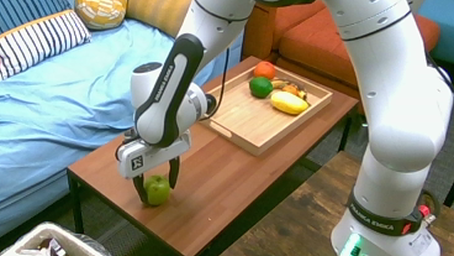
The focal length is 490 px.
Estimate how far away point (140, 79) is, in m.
1.064
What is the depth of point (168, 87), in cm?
93.9
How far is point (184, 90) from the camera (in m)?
0.928
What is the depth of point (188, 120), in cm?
100.7
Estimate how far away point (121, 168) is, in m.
1.133
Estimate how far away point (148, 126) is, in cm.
98.1
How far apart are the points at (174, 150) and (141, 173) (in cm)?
10.1
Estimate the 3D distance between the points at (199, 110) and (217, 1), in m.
0.260
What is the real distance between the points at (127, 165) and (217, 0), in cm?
44.5
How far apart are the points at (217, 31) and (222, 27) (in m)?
0.011
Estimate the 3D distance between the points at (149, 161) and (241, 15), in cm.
43.7
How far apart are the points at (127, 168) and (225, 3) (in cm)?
45.6
